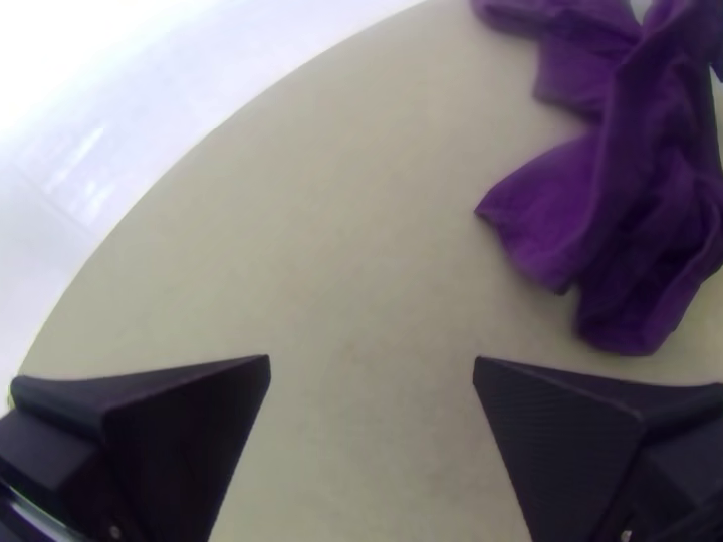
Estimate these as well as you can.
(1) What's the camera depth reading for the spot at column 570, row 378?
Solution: Roughly 0.064 meters from the viewpoint.
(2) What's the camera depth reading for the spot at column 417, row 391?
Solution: Roughly 0.211 meters from the viewpoint.
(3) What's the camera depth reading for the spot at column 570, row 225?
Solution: Roughly 0.218 meters from the viewpoint.
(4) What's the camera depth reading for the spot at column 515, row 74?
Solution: Roughly 0.330 meters from the viewpoint.
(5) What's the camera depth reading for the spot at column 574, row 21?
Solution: Roughly 0.310 meters from the viewpoint.
